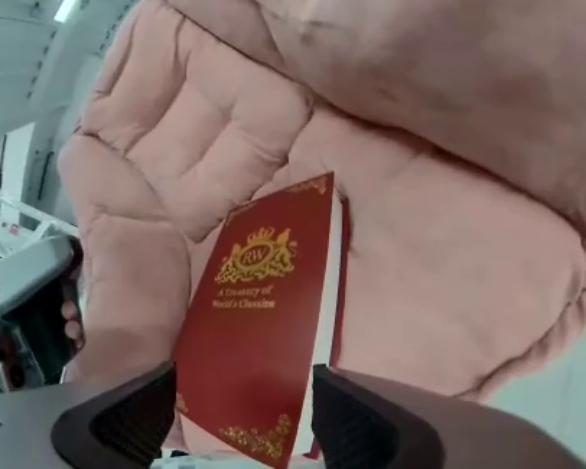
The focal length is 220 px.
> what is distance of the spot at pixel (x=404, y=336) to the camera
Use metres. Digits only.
0.149
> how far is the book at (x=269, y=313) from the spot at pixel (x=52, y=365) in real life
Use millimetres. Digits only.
187
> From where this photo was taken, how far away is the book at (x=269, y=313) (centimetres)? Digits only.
17.3
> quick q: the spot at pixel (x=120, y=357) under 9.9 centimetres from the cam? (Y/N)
N
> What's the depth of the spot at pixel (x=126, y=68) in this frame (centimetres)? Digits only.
31.9
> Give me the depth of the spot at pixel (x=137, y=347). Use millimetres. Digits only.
212
